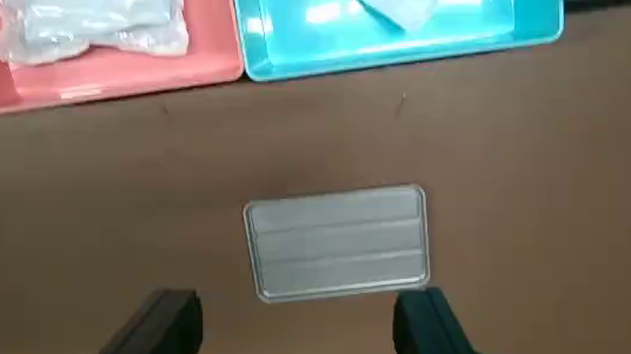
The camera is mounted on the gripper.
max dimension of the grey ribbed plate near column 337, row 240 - 23.8 cm
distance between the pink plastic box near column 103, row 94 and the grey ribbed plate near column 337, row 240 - 33.3 cm
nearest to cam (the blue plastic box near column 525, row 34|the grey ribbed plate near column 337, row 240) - the blue plastic box
